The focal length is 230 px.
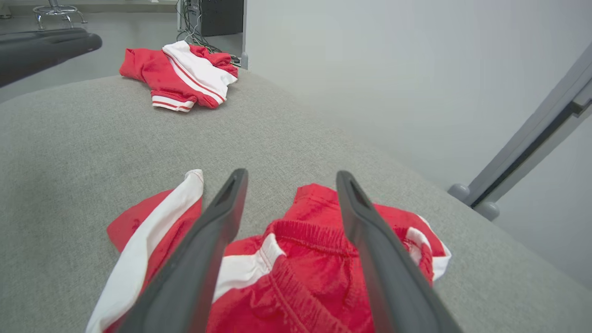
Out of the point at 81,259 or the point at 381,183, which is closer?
the point at 81,259

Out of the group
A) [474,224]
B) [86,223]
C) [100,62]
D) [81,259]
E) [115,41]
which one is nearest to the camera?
[81,259]

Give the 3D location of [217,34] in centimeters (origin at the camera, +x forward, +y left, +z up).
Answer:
(177.2, 61.7, 102.9)

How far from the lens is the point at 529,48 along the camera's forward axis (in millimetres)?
378

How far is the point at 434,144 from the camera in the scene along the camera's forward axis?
1.803 feet

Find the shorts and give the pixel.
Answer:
(296, 286)

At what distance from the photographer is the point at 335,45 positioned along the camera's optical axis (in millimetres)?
666

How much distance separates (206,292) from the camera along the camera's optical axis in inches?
2.46

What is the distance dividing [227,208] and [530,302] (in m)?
0.30

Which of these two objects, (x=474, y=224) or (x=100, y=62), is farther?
(x=100, y=62)

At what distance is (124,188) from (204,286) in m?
0.22

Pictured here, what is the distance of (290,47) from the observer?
2.625 feet

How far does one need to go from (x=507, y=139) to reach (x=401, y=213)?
0.39m

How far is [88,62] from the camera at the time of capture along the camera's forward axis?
128.5cm

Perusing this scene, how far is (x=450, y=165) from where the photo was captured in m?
0.54

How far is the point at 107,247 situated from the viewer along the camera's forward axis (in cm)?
17.8

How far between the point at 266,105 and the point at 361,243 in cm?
36.2

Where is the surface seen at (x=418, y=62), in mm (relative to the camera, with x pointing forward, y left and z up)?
(520, -289, 238)
